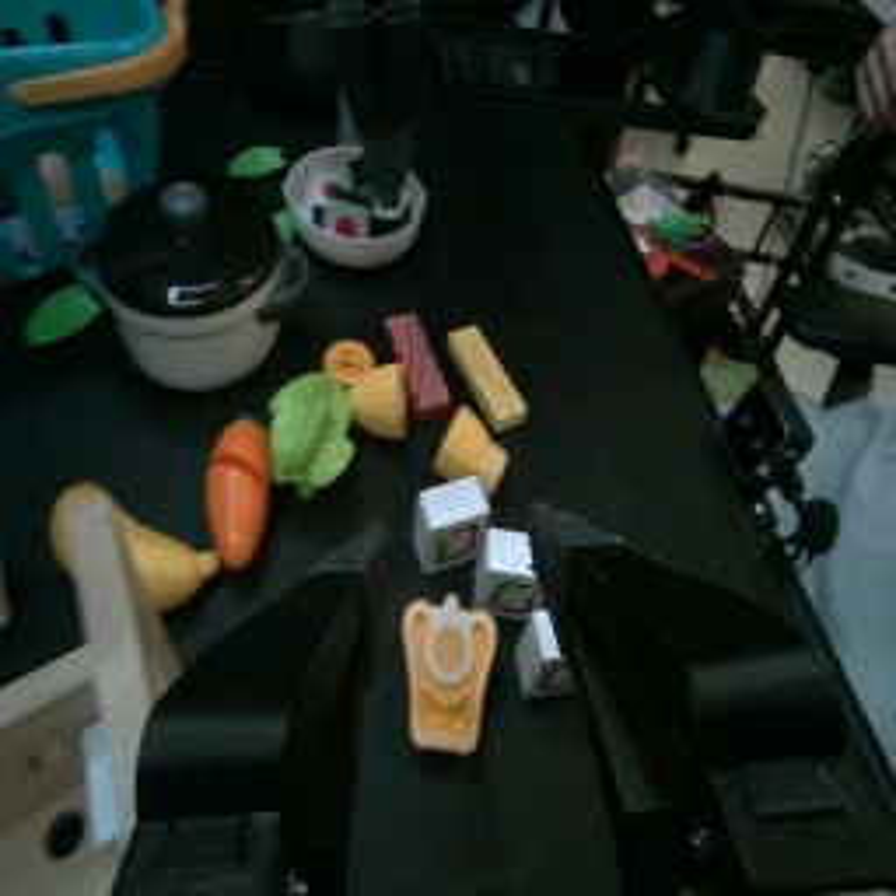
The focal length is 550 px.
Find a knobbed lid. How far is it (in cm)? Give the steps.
Position in the image: (166, 250)
Endpoints: (96, 250), (278, 250)
Size in pixels = 278 − 96 = 182 px
Actual size ≈ 10.7 cm
Distance = focal length × actual size ÷ size in pixels = 550 × 10.7 ÷ 182 = 32.3 cm
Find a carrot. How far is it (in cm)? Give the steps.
Position in the image: (239, 477)
Endpoints: (208, 493), (267, 493)
Size in pixels = 267 − 208 = 59 px
Actual size ≈ 3.2 cm
Distance = focal length × actual size ÷ size in pixels = 550 × 3.2 ÷ 59 = 29.8 cm
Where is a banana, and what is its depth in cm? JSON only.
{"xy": [169, 572], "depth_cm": 27.6}
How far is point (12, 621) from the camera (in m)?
0.279
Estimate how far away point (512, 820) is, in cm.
27.0
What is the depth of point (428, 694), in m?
0.268
